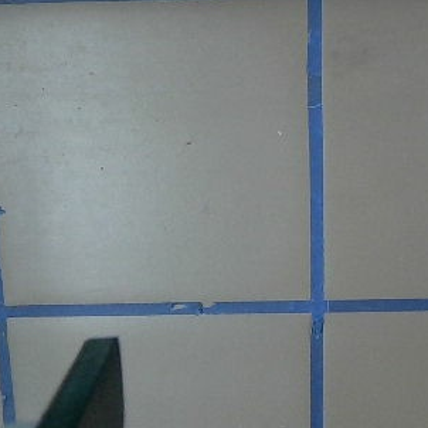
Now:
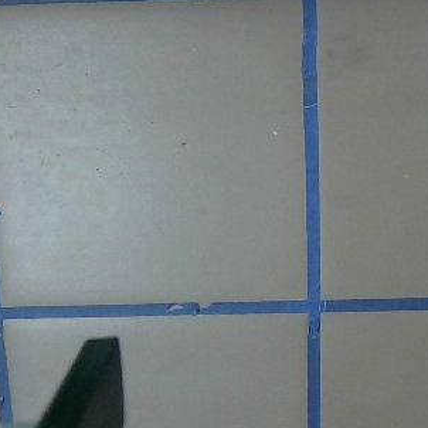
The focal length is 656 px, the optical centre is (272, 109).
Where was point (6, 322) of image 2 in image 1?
[9, 320]
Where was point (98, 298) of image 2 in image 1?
[101, 297]
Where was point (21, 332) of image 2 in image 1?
[25, 330]
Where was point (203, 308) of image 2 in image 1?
[206, 307]
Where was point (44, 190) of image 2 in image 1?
[48, 189]
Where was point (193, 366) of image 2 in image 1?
[196, 365]
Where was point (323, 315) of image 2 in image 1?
[327, 315]
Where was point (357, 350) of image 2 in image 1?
[360, 351]
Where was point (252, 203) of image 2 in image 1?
[256, 203]
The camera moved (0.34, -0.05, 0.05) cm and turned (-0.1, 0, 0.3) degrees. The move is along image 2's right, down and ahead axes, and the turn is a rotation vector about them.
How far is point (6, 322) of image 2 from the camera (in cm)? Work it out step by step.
In image 1: (9, 320)
Lens distortion: small
Corrected for the turn = (9, 320) rotated by (0.1, 0, -0.3) degrees = (10, 320)
Disparity in x = 10 − 6 = 4 px, too small to triangulate
Depth by eye ≈ 51.3 cm
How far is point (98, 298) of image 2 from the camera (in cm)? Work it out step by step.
In image 1: (101, 297)
Lens distortion: small
Corrected for the turn = (101, 297) rotated by (0.1, 0, -0.3) degrees = (102, 297)
Disparity in x = 102 − 98 = 4 px, too small to triangulate
Depth by eye ≈ 50.8 cm
